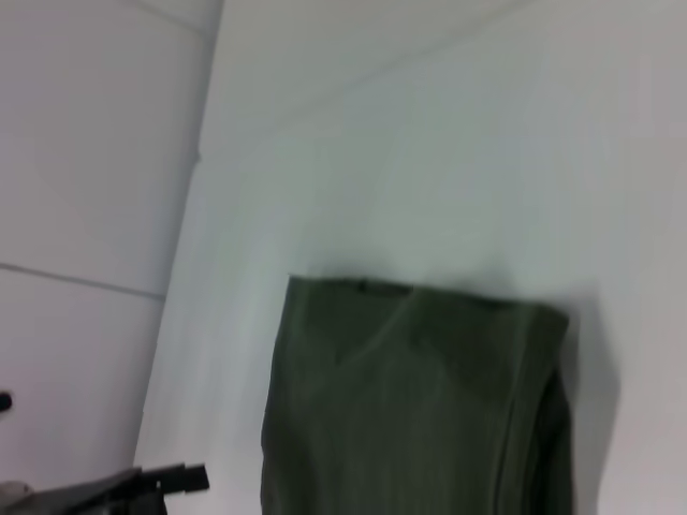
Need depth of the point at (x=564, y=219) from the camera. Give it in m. 0.376 m
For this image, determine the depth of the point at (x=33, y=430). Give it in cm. 80.7 cm
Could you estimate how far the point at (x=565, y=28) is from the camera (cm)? 41.2 cm
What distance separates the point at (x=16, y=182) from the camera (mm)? 808 mm
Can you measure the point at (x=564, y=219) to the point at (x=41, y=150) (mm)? 691 mm
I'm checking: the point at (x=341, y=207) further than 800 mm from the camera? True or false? false
